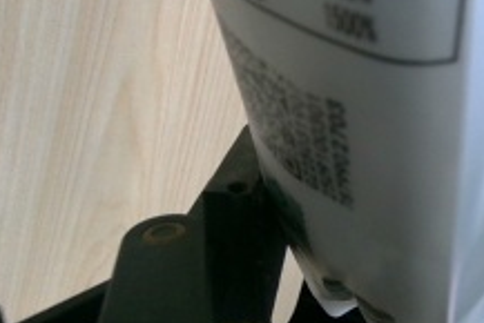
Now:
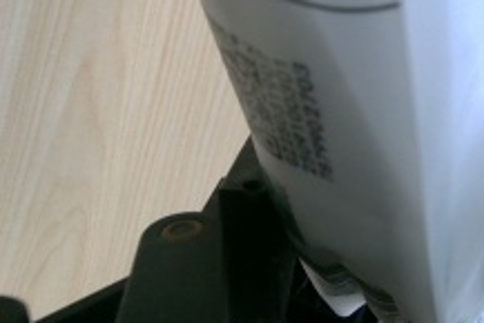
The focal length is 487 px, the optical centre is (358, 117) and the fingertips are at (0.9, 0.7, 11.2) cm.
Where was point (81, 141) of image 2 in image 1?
[122, 160]
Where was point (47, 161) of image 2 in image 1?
[91, 182]
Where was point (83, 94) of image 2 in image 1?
[123, 113]
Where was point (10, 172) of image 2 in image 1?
[56, 194]
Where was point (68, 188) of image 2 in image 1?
[110, 207]
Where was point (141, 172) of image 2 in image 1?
[179, 188]
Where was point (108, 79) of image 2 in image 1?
[146, 97]
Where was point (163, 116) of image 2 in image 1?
[199, 132]
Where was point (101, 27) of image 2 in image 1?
[139, 47]
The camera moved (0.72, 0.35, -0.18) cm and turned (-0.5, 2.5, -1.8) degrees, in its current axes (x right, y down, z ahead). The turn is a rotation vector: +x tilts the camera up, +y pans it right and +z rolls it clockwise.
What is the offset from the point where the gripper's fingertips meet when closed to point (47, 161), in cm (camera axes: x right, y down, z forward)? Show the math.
Same point in image 1: (91, 182)
Lens distortion: small
Corrected for the turn = (91, 182) rotated by (0.5, -2.5, 1.8) degrees = (61, 170)
Disparity in x = 61 - 47 = 14 px
Pixels from centre = 61 - 358 = -297 px
Depth = (focal length * move right - pixels from centre * move ahead) / disparity = (487 * 0.72 - (-297) * (-0.18)) / 14 = (350.64 - 53.46) / 14 = 297.18 / 14 = 21.2 cm
Right of the camera = (x - centre x) * depth / focal length = (47 - 358) * 21.2 / 487 = -13.5 cm
Down from the camera = (y - centre y) * depth / focal length = (161 - 117) * 21.2 / 487 = 1.9 cm
From the fingertips = (right, down, depth) - fingertips = (-13.5, 1.9, 21.2) - (0.9, 0.7, 11.2) = (-14.4, 1.2, 10.0) cm
Between the fingers? no
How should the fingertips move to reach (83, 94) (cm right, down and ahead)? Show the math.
Same point in image 1: (123, 113)
Lens distortion: small, but the point shifts too little to triangulate reliably
Depth: about 21.5 cm
Right of the camera = (x - centre x) * depth / focal length = (83 - 358) * 21.5 / 487 = -12.1 cm
Down from the camera = (y - centre y) * depth / focal length = (94 - 117) * 21.5 / 487 = -1.0 cm
From the fingertips = (right, down, depth) - fingertips = (-12.1, -1.0, 21.5) - (0.9, 0.7, 11.2) = (-13.0, -1.7, 10.3) cm
Between the fingers? no
